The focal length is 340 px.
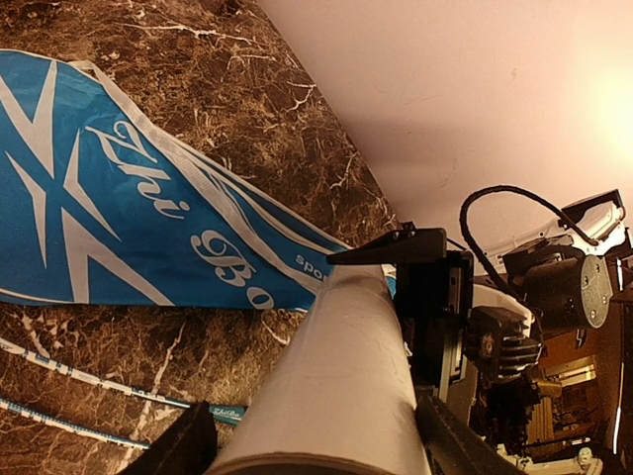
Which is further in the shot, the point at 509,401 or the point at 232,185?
the point at 509,401

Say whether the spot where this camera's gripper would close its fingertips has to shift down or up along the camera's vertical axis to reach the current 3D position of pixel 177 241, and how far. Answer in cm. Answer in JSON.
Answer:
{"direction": "up", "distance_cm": 5.2}

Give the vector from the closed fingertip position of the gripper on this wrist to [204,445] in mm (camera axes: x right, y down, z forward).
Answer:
(-35, 11, -2)

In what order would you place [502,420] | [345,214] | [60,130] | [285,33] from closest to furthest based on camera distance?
[60,130] < [345,214] < [285,33] < [502,420]

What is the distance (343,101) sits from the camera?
0.76 m

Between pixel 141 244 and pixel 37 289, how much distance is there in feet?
0.32

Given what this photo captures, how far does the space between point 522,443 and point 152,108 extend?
4.54 m

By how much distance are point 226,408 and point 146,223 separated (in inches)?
6.96

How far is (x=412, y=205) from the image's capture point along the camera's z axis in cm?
82.9

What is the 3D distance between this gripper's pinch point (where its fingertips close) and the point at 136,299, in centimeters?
20.5

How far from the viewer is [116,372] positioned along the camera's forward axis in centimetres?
22.7

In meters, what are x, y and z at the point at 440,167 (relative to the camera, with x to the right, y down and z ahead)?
(0.313, -0.169, 0.752)

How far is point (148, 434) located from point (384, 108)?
752 millimetres

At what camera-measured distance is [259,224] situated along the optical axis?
38.6 cm

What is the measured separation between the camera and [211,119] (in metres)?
0.41

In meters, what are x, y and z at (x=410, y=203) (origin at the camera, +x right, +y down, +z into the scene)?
(0.259, -0.090, 0.829)

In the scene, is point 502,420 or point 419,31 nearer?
point 419,31

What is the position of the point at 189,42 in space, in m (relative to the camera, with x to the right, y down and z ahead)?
(-0.173, -0.287, 0.418)

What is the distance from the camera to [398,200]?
838 mm

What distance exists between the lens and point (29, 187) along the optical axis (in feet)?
0.66

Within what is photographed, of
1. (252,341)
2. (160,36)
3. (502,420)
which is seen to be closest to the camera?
(252,341)

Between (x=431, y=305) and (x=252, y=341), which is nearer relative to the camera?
(x=431, y=305)

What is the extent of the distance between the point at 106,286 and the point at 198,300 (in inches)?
3.25

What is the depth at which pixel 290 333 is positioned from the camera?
1.294 feet

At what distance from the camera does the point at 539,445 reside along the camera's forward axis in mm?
2725

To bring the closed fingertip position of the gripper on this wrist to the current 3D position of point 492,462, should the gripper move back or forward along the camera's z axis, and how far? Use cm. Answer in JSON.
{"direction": "back", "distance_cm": 3.6}

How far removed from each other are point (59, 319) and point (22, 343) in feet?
0.12
